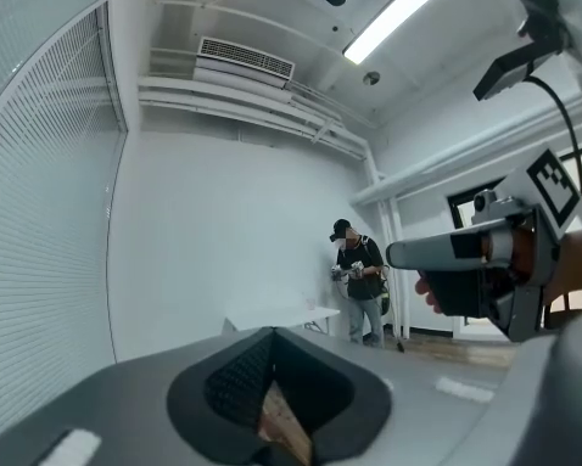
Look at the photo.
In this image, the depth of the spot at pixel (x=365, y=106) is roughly 221.9 centimetres.
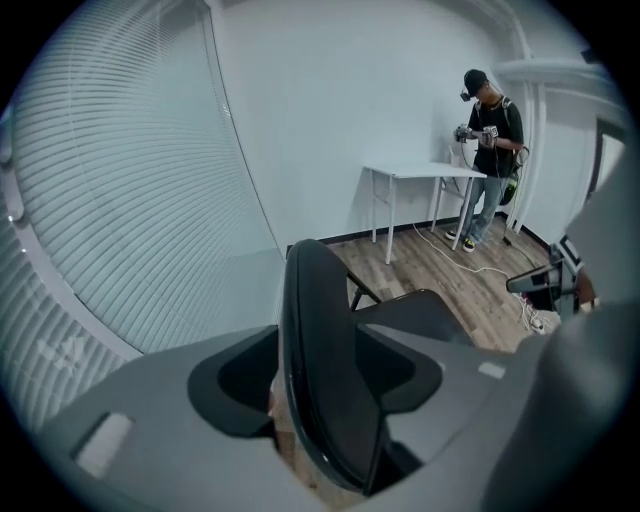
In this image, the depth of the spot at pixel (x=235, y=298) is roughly 57.9 centimetres.
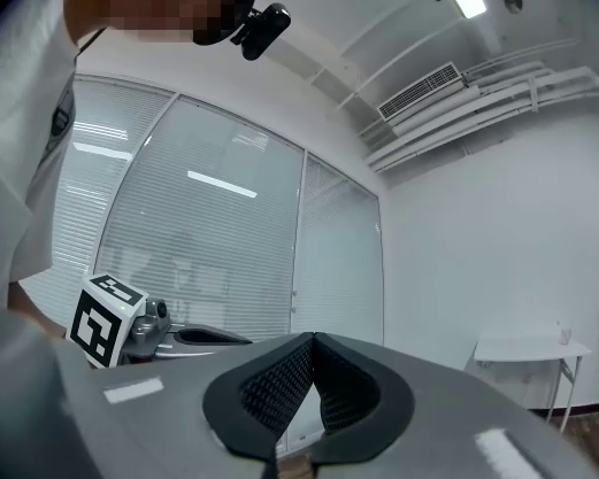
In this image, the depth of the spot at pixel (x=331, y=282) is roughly 119.2 centimetres.
